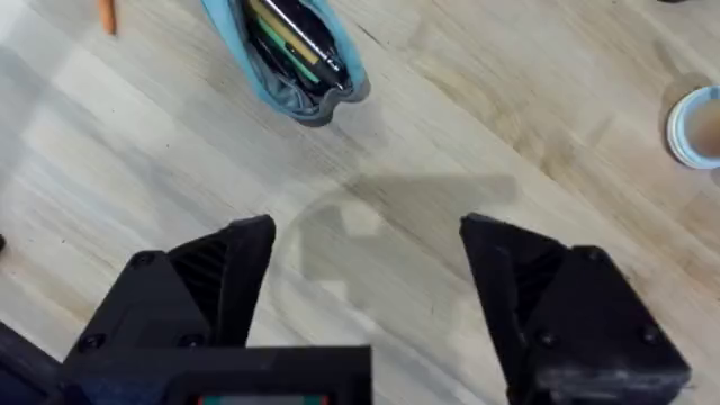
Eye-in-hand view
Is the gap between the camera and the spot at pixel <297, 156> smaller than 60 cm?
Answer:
Yes.
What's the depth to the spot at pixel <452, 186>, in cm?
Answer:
41.6 cm.
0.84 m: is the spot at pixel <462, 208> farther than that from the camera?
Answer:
No.
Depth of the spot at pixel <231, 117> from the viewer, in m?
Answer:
0.406 m.
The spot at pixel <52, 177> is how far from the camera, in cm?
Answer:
40.3 cm.
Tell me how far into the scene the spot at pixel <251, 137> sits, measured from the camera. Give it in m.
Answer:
0.407 m.
